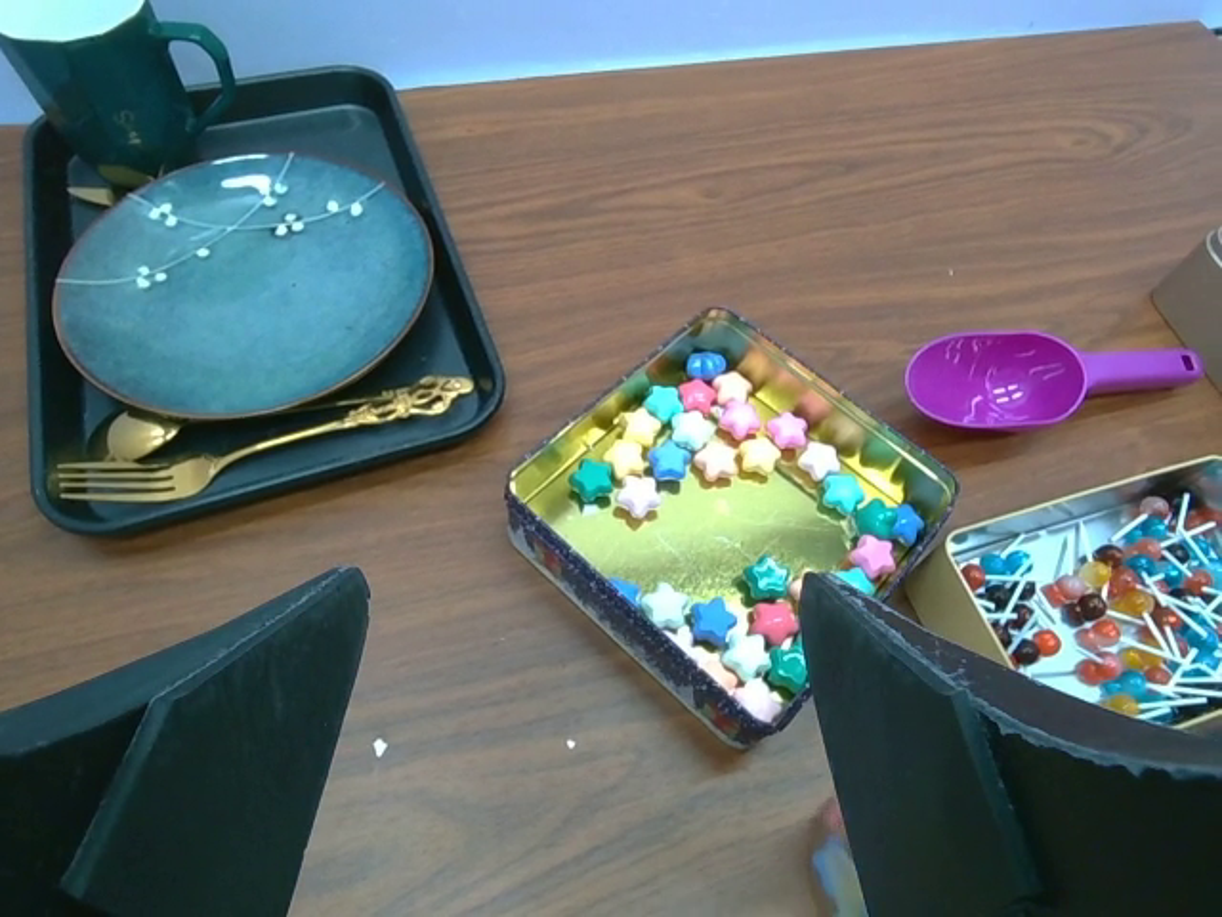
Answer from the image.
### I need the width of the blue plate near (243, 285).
21.0 centimetres.

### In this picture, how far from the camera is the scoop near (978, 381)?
45.2 centimetres.

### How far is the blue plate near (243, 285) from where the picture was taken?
45.6 centimetres.

